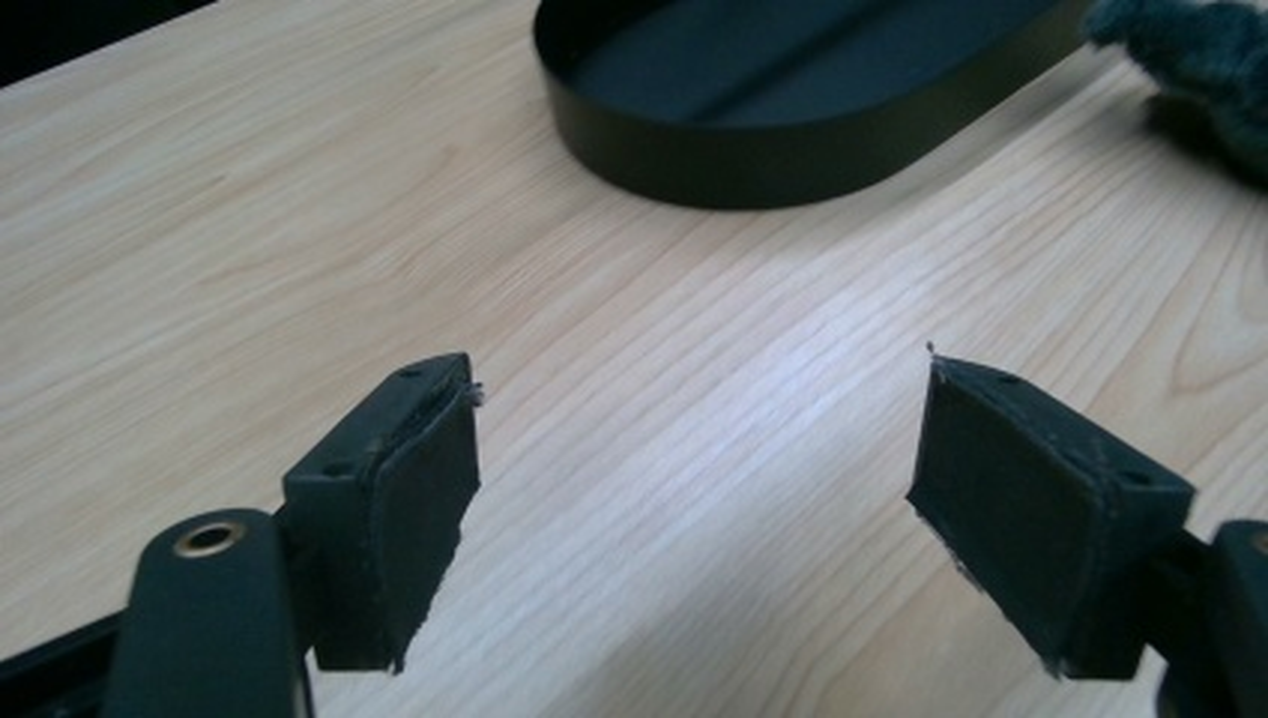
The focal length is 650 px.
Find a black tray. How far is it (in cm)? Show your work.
Pixel: (737, 103)
Endpoints: (551, 104), (997, 104)
Size in pixels = 997 - 551 = 446 px
Actual size ≈ 14.7 cm
Depth = focal length · actual size / size in pixels = 650 · 14.7 / 446 = 21.4 cm
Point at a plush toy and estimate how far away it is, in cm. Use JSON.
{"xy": [1194, 43], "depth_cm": 17.3}
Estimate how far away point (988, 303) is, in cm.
17.1
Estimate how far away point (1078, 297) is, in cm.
16.8
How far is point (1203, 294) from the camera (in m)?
0.163
